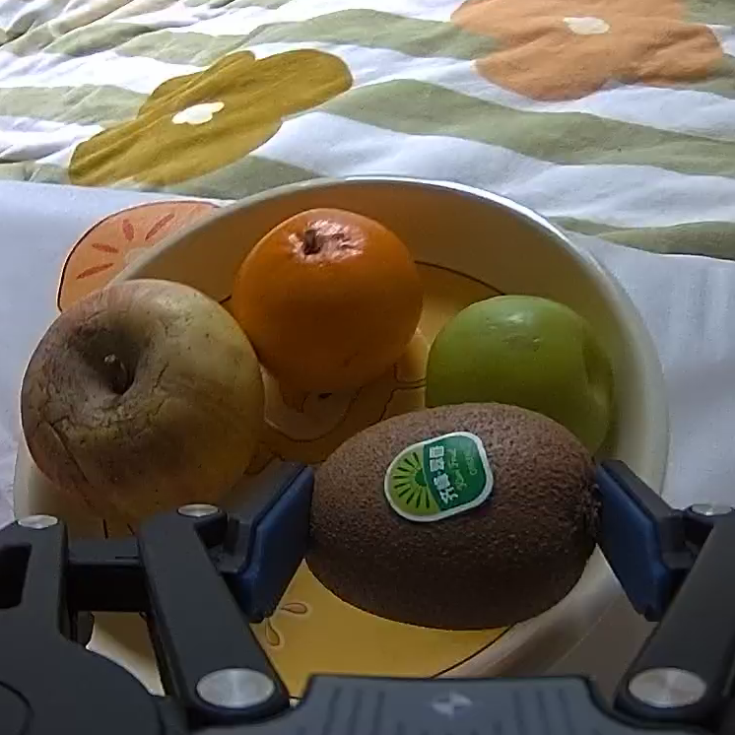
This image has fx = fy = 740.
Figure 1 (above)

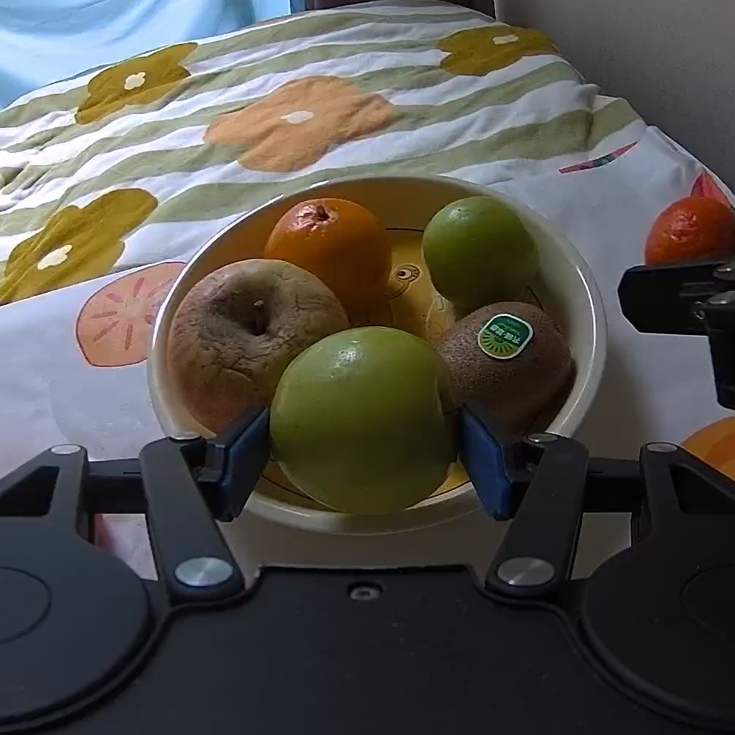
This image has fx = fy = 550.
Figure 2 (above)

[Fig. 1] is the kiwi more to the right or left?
Right.
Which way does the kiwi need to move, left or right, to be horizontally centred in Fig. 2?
Left.
